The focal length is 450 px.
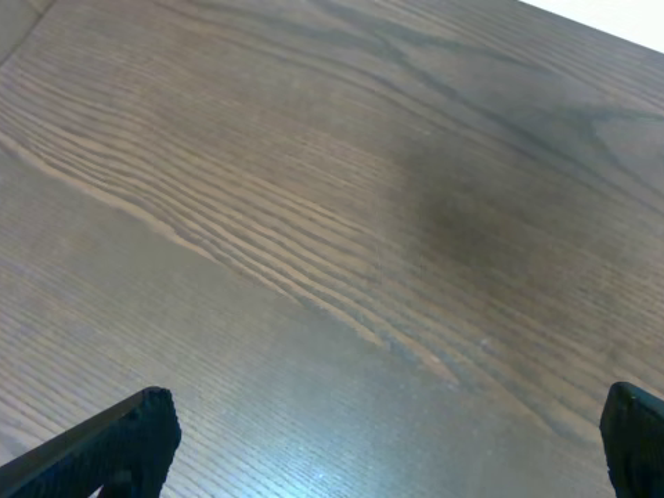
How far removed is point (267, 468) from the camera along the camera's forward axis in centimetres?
33.3

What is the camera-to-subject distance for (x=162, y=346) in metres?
0.369

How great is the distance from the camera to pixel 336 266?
0.370m

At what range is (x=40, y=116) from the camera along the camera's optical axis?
44.9 cm

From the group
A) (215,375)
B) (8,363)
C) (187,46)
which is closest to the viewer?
(215,375)

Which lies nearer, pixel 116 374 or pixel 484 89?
pixel 116 374

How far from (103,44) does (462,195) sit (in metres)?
0.383

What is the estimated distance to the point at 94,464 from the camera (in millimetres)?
74

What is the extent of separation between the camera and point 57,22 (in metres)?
0.483

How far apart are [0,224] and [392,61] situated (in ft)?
1.242

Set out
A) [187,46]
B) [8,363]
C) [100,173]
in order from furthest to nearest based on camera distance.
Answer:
[187,46] > [100,173] > [8,363]

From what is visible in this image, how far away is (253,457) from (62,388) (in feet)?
0.529

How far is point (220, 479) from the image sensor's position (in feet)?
1.098

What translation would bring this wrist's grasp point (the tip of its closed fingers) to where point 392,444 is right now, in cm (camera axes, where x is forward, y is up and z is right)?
(23.1, -11.0, 3.6)

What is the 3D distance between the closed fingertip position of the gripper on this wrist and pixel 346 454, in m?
0.260

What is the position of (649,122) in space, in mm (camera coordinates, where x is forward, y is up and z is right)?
(372, 114, 284)

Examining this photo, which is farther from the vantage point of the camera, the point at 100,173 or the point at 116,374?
the point at 100,173

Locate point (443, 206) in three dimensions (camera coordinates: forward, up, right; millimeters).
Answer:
(373, 36, 95)

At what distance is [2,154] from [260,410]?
0.338 meters

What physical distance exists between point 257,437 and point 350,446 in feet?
0.227

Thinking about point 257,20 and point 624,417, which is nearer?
point 624,417

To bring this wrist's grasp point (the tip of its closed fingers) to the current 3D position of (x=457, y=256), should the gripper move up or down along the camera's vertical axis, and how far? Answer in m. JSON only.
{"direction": "up", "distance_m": 0.028}

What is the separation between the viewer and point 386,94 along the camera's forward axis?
0.412 meters

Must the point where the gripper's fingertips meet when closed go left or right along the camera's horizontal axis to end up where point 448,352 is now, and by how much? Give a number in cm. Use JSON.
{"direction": "right", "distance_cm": 8.2}

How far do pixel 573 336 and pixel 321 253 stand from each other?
0.210 meters

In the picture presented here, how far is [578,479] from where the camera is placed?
0.988 ft

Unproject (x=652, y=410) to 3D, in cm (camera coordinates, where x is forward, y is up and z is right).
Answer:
(7.3, -2.8, 5.6)
